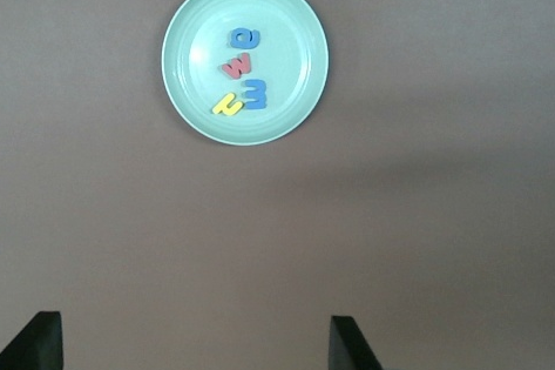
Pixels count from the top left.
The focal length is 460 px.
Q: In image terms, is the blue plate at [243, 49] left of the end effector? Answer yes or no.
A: No.
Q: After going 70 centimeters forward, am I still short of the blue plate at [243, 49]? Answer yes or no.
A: No.
